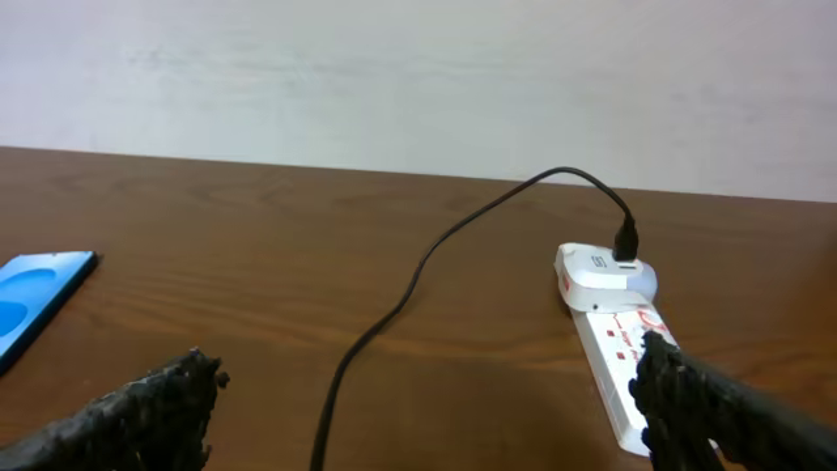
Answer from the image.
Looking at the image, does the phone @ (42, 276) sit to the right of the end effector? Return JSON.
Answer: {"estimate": false}
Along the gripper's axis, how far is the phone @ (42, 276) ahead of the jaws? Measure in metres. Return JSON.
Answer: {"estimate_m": 0.248}
